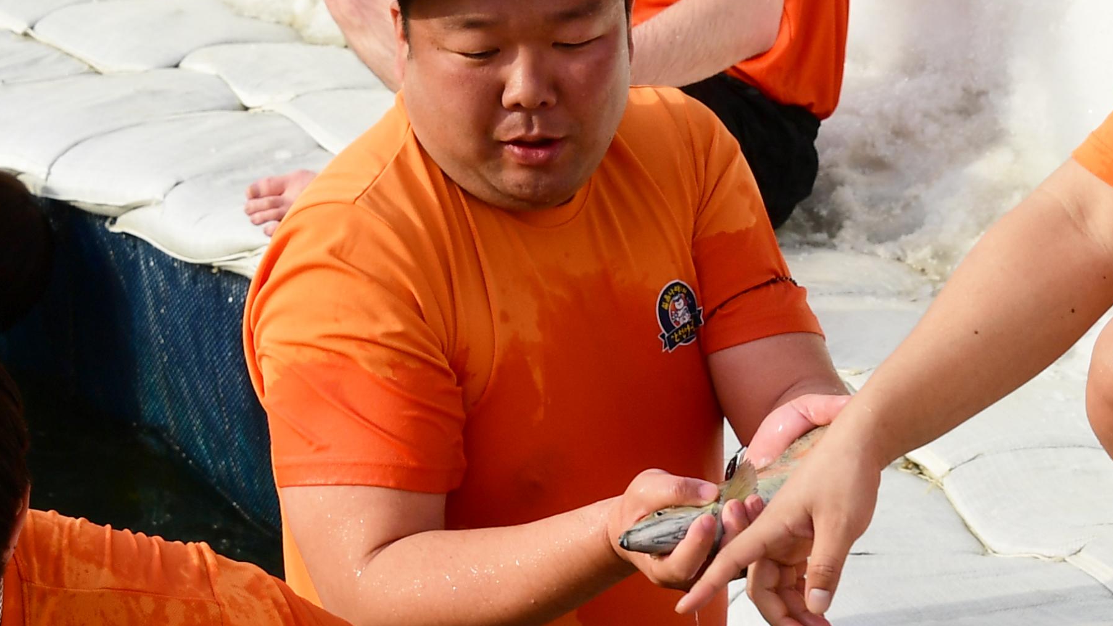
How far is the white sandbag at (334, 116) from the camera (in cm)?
361.9
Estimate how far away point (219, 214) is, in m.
3.25
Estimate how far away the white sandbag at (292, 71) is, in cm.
388.3
